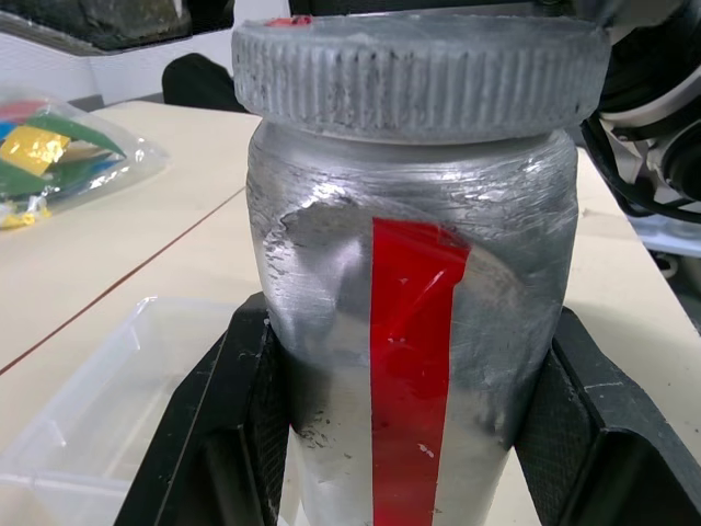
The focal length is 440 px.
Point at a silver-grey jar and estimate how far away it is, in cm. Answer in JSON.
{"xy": [415, 274], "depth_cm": 5.7}
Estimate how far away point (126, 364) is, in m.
0.225
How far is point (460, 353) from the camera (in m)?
0.060
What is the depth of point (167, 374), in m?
0.220
